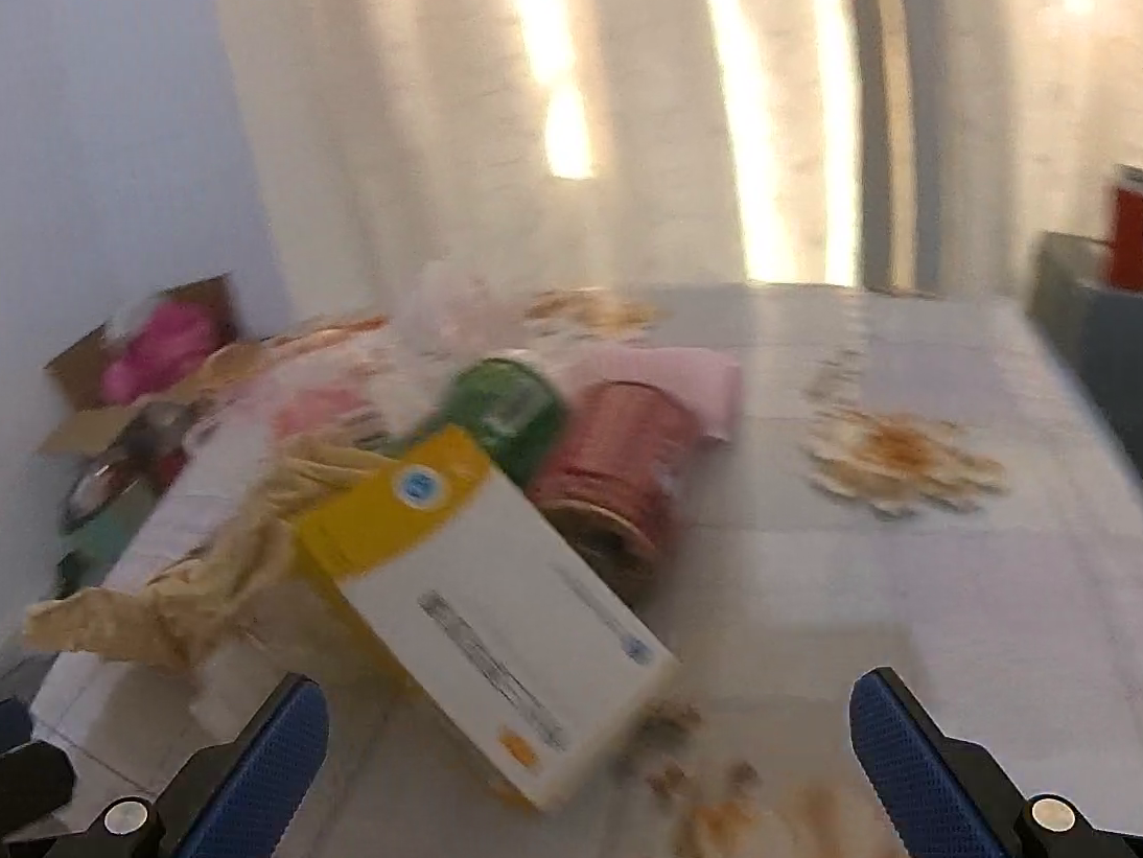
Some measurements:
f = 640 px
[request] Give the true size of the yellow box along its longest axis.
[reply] 0.110 m.
